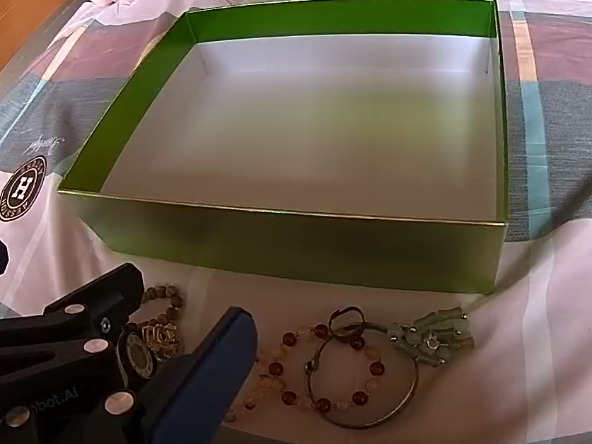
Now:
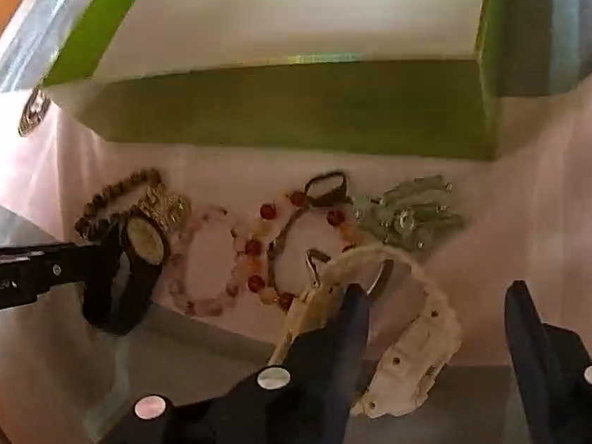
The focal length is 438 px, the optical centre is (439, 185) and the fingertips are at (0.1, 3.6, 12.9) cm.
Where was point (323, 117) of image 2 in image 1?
[343, 256]
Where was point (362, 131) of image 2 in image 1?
[380, 270]
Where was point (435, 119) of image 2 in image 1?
[449, 264]
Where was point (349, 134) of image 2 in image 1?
[367, 271]
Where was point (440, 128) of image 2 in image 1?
[453, 270]
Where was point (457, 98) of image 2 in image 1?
[470, 249]
